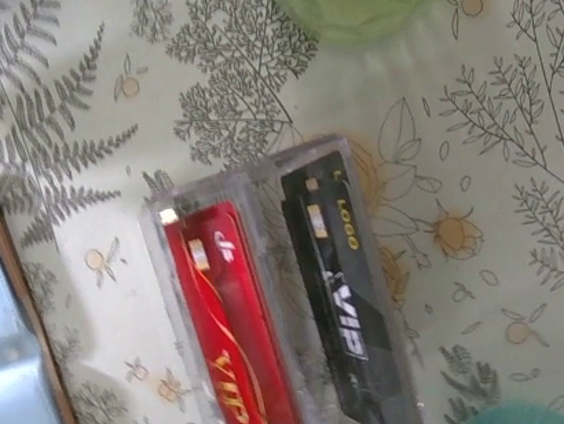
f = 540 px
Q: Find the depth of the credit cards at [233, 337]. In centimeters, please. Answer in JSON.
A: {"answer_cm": 19.0}
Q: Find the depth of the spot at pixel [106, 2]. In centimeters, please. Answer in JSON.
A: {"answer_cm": 22.3}
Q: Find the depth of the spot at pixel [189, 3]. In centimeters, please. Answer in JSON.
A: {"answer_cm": 22.2}
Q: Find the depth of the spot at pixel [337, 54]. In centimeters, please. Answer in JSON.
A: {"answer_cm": 22.1}
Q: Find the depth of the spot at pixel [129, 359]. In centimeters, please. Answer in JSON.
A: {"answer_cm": 22.5}
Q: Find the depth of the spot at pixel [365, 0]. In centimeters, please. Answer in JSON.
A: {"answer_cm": 14.3}
